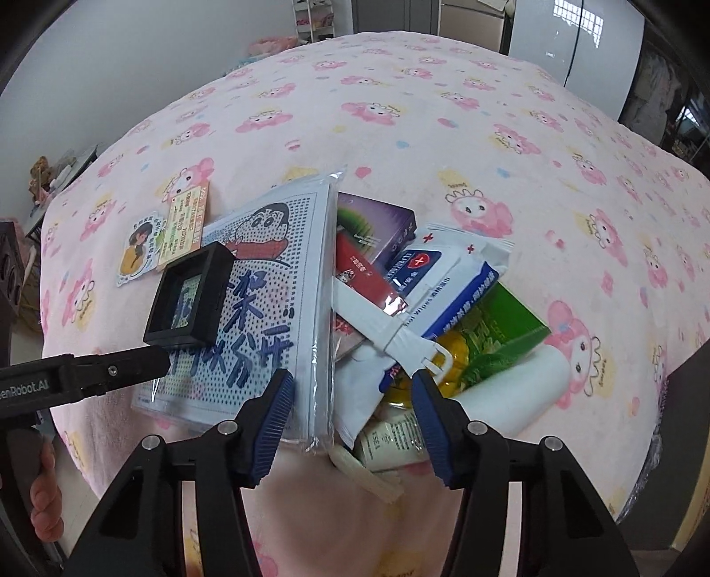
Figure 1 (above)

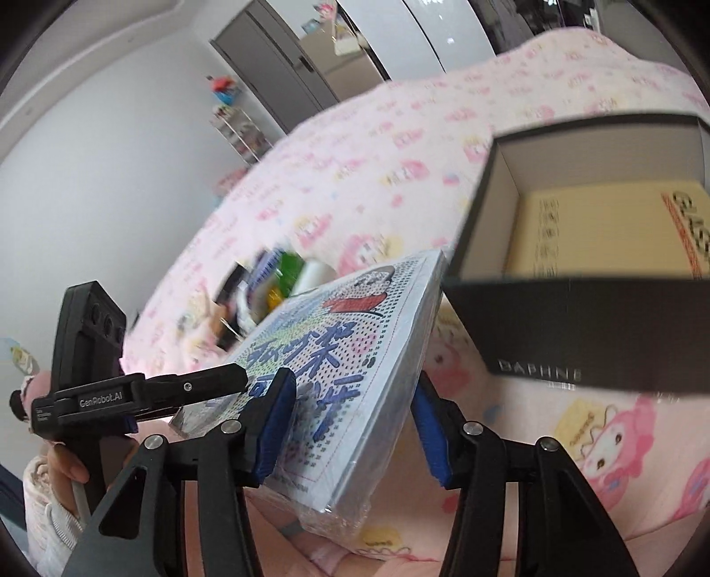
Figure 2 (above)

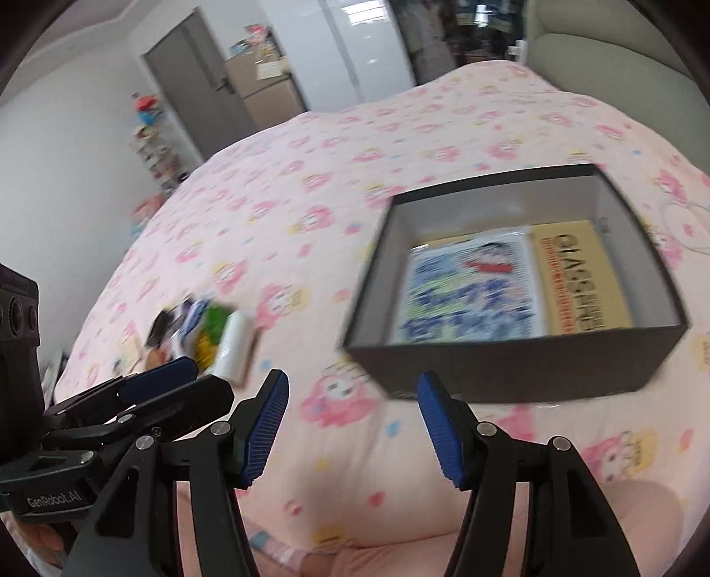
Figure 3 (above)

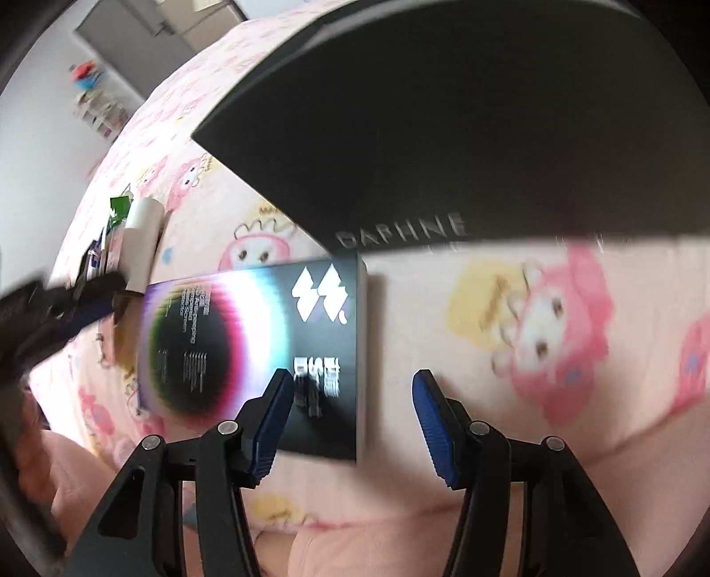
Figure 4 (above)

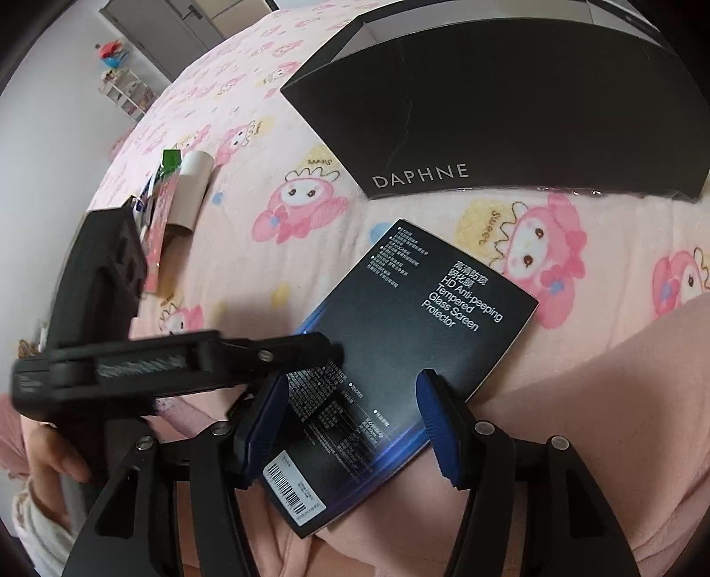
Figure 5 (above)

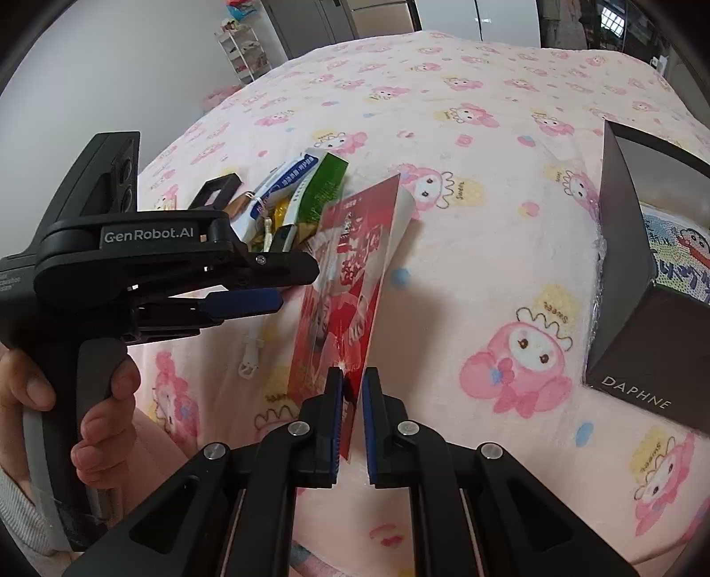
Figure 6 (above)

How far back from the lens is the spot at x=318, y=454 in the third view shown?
26.2 cm.

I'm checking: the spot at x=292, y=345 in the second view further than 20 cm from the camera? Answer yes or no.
No.

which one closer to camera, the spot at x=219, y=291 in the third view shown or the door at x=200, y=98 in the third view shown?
The spot at x=219, y=291 in the third view shown.

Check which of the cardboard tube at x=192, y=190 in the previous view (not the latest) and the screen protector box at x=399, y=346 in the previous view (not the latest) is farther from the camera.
The cardboard tube.

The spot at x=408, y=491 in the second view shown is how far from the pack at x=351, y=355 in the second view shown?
14.5 cm.

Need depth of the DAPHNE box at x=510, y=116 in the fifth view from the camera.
10.4 cm.

